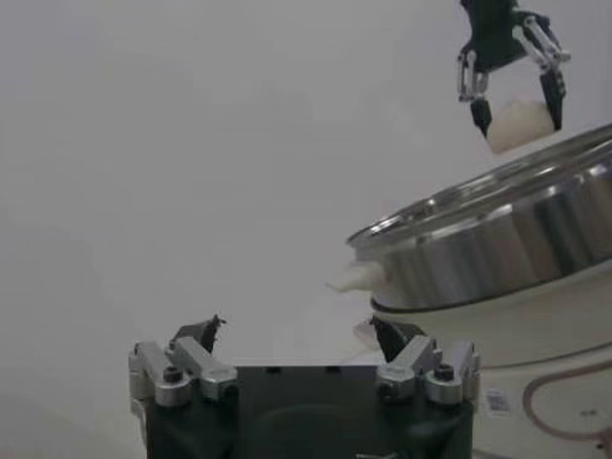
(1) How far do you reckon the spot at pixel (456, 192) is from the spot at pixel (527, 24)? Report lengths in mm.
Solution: 187 millimeters
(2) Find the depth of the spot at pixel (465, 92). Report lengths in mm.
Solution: 513 millimeters
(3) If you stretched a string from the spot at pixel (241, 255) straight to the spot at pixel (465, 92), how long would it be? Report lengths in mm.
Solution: 404 millimeters
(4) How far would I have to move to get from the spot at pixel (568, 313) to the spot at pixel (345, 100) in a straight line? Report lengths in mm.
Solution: 546 millimeters
